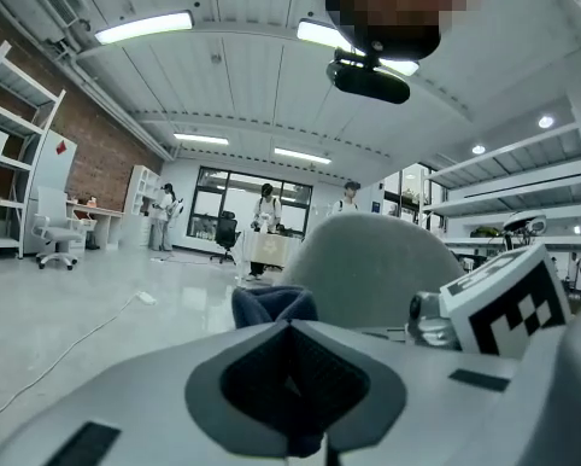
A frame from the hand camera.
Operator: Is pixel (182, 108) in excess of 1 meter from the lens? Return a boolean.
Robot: true
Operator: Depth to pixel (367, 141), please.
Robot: 3.25 meters
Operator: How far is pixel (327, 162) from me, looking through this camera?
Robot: 3.74 meters
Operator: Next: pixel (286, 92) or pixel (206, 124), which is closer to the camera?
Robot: pixel (286, 92)
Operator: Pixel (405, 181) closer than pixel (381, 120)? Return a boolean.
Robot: false
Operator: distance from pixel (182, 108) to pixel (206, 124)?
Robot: 0.61 meters
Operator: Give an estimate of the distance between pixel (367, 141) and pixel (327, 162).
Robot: 0.93 meters
